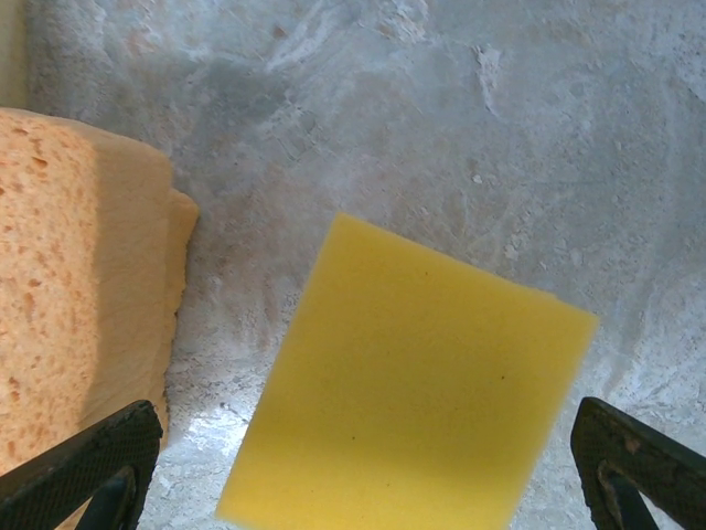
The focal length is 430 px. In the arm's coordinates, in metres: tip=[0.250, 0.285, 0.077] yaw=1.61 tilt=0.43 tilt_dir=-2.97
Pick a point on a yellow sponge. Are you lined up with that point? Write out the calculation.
Yellow sponge: pixel (408, 385)
Spot straight below the gripper: (368, 406)
Offset right in the image ≈ 0.010 m
Offset up in the image ≈ 0.006 m
Image right, in the arm's axes = (cos(yaw), sin(yaw)) = (cos(1.61), sin(1.61)) = (-0.039, 0.999)
Image up, in the arm's axes = (-sin(yaw), cos(yaw)) = (-0.999, -0.039)
Move = offset right × image right + offset up × image up = 0.010 × (-0.039, 0.999) + 0.006 × (-0.999, -0.039) = (-0.006, 0.010) m
Target = tip + move = (0.250, 0.285) + (-0.006, 0.010) = (0.244, 0.295) m
Length of the move = √((-0.006)² + 0.010²) = 0.012 m
Lined up (within 0.02 m)? 0.012 < 0.02, so yes
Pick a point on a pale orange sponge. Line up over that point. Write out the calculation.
Pale orange sponge: pixel (77, 276)
Spot straight below the gripper: (368, 406)
Offset right in the image ≈ -0.067 m
Offset up in the image ≈ 0.033 m
Image right, in the arm's axes = (cos(yaw), sin(yaw)) = (cos(1.61), sin(1.61)) = (-0.039, 0.999)
Image up, in the arm's axes = (-sin(yaw), cos(yaw)) = (-0.999, -0.039)
Move = offset right × image right + offset up × image up = -0.067 × (-0.039, 0.999) + 0.033 × (-0.999, -0.039) = (-0.030, -0.068) m
Target = tip + move = (0.250, 0.285) + (-0.030, -0.068) = (0.220, 0.217) m
Length of the move = √((-0.030)² + (-0.068)²) = 0.074 m
Lined up before moving (within 0.02 m)? 0.074 ≥ 0.02, so no
